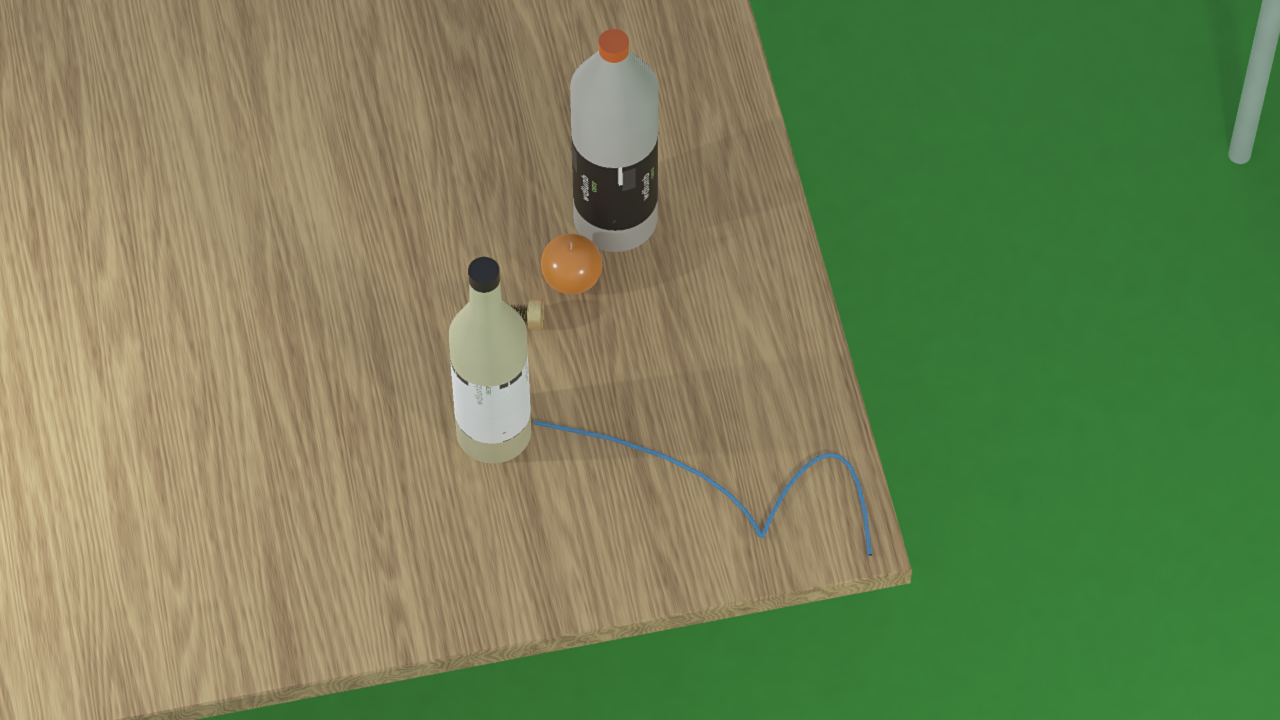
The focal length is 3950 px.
Input: By how much does the camera's distance to pixel (x=764, y=642) exceed its distance to the bottle at (x=490, y=370) (m)?
Output: approx. 0.76 metres
Input: Pixel (x=386, y=42) or pixel (x=1160, y=42), which one's closer?
Output: pixel (x=386, y=42)
Input: How far would I have to move to get from pixel (x=386, y=42) to the bottle at (x=490, y=370) in a straight line (m)?
Output: approx. 0.57 metres
Input: Range to pixel (x=592, y=243) (m)?
Output: approx. 4.06 metres
Input: I want to know how far pixel (x=499, y=199) is from the camera. [m]
Output: approx. 4.14 metres
Input: Give the depth of pixel (x=190, y=469) relative to the camera. [m]
Output: approx. 3.97 metres
Input: Say how far pixel (x=499, y=199) is from pixel (x=190, y=469). [m]
Output: approx. 0.45 metres
